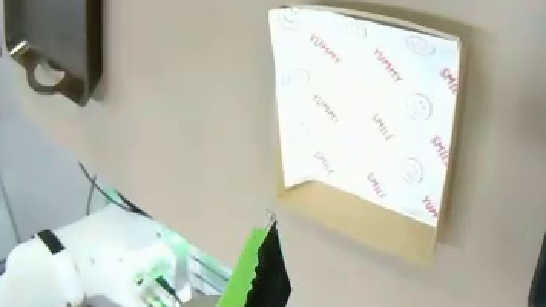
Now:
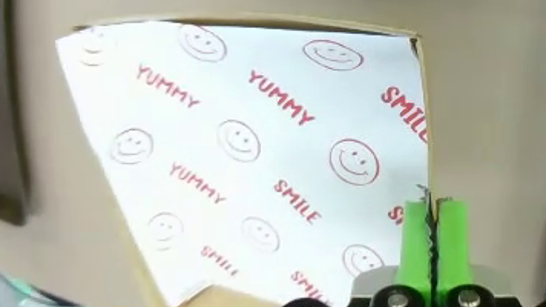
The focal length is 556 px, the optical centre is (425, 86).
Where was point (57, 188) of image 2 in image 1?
[119, 76]
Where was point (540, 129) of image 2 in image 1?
out of view
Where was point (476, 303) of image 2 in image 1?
on the gripper
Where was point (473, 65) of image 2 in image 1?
out of view
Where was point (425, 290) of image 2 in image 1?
on the gripper
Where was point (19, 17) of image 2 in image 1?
out of view
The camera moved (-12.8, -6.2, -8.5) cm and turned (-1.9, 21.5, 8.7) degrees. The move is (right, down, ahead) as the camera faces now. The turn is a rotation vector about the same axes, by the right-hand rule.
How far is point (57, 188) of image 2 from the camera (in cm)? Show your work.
In image 1: (119, 76)
Lens distortion: too large to triangulate
Estimated depth ≈ 44.9 cm
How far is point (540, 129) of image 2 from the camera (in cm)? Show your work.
In image 1: out of view, so can't triangulate
Estimated depth ≈ 38.9 cm
